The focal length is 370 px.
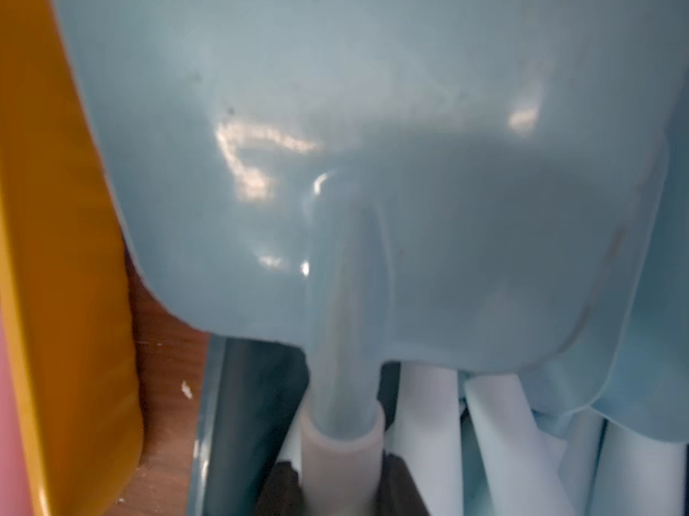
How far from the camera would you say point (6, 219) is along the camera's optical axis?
96mm

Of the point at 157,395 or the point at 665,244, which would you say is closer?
the point at 665,244

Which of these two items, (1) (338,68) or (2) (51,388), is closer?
(1) (338,68)

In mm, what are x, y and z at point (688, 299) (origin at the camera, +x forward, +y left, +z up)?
(125, -106, -12)

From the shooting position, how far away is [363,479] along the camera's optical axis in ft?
0.237

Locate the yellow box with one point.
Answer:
(53, 225)

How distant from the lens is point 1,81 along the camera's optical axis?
0.311 ft

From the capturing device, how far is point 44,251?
0.109 m

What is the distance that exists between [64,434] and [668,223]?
206 mm

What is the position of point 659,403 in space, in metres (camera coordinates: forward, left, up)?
(0.127, -0.100, -0.044)

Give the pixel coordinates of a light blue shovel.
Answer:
(353, 137)

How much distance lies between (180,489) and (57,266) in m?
0.126

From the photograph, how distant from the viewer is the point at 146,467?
0.592 ft

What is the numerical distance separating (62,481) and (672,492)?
0.659 feet

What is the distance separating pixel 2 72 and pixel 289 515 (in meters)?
0.128

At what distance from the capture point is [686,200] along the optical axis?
0.407 ft

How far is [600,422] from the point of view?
13.5 cm

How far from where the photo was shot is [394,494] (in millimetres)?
76

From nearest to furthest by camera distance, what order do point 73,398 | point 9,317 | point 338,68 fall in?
1. point 338,68
2. point 9,317
3. point 73,398

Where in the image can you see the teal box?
[231, 454]
